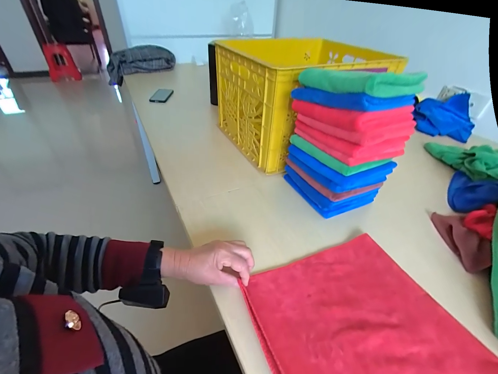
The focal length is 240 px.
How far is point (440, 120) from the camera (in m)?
0.977
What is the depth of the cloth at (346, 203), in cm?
62.8
